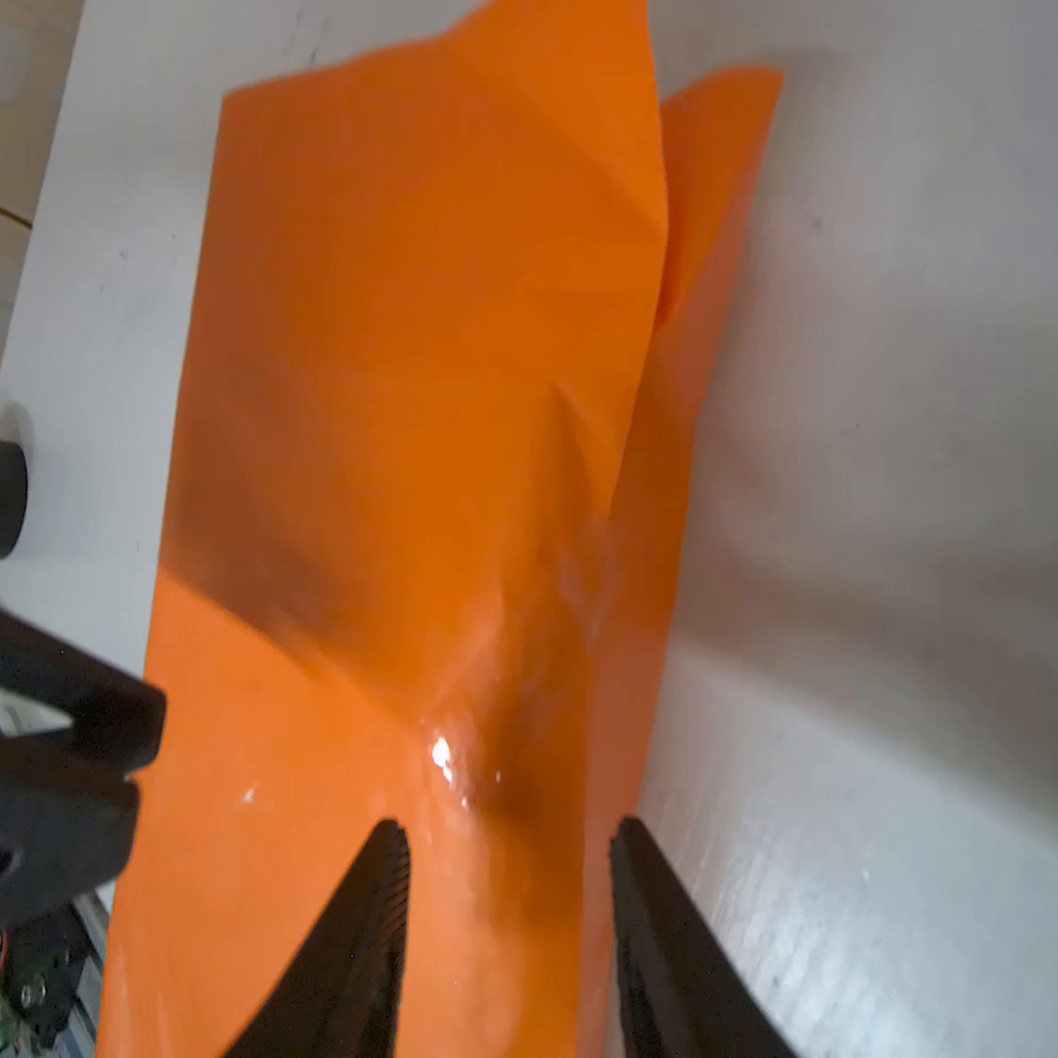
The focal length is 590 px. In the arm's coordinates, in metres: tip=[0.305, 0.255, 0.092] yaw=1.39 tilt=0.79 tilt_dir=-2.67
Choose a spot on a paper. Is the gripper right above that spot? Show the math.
Paper: pixel (419, 365)
Where the gripper would land: (660, 751)
Gap right in the image ≈ -0.027 m
Gap up in the image ≈ 0.086 m
Image right, in the arm's axes = (cos(yaw), sin(yaw)) = (cos(1.39), sin(1.39)) = (0.180, 0.984)
Image up, in the arm's axes = (-sin(yaw), cos(yaw)) = (-0.984, 0.180)
Move = gap right × image right + gap up × image up = -0.027 × (0.180, 0.984) + 0.086 × (-0.984, 0.180) = (-0.089, -0.011) m
Target = tip + move = (0.305, 0.255) + (-0.089, -0.011) = (0.216, 0.244) m
Length of the move = √((-0.089)² + (-0.011)²) = 0.090 m
Lined up (within 0.02 m)? 0.090 ≥ 0.02, so no
